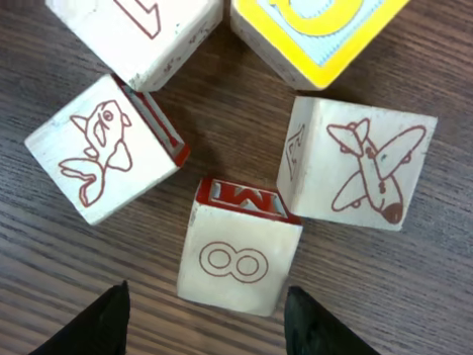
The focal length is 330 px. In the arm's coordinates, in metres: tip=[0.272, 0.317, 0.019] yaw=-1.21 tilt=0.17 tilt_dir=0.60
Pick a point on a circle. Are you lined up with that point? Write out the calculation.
Circle: pixel (216, 259)
Where the gripper would land: (206, 301)
Gap right in the image ≈ 0.002 m
Gap up in the image ≈ 0.014 m
Image right, in the arm's axes = (cos(yaw), sin(yaw)) = (cos(-1.21), sin(-1.21)) = (0.353, -0.936)
Image up, in the arm's axes = (-sin(yaw), cos(yaw)) = (0.936, 0.353)
Move = gap right * image right + gap up * image up = 0.002 * (0.353, -0.936) + 0.014 * (0.936, 0.353) = (0.014, 0.003) m
New position = tip + move = (0.272, 0.317) + (0.014, 0.003) = (0.286, 0.320) m
Distance to move = sqrt(0.014^2 + 0.003^2) = 0.014 m
Lined up (within 0.02 m)? 0.014 < 0.02, so yes
